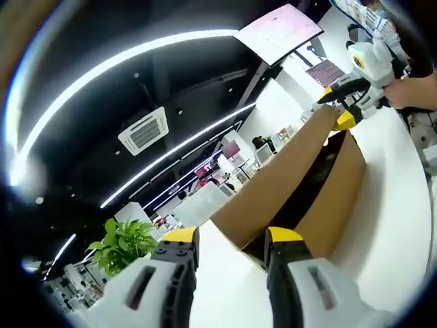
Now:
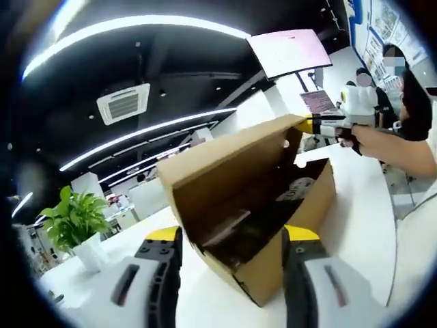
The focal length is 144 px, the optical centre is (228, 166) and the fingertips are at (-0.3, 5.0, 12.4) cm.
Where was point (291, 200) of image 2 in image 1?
[319, 181]
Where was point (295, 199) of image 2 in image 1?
[322, 179]
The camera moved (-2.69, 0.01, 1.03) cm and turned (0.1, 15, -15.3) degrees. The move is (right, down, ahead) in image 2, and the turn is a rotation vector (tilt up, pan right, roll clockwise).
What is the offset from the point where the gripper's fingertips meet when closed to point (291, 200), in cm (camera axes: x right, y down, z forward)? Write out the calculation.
Match in image 1: (319, 181)
Lens distortion: too large to triangulate
Estimated depth ≈ 24.5 cm
Right of the camera ≈ 11.6 cm
Down from the camera ≈ 6.4 cm
From the fingertips = (right, down, depth) - fingertips = (11.6, 6.4, 24.5) - (-0.3, 5.0, 12.4) = (11.9, 1.4, 12.1) cm
Would closing now pinch that exact spot? no
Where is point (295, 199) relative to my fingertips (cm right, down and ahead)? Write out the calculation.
Match in image 1: (322, 179)
Lens distortion: too large to triangulate
Estimated depth ≈ 23.8 cm
Right of the camera ≈ 12.3 cm
Down from the camera ≈ 6.0 cm
From the fingertips = (right, down, depth) - fingertips = (12.3, 6.0, 23.8) - (-0.3, 5.0, 12.4) = (12.6, 1.0, 11.4) cm
Would closing now pinch that exact spot? no
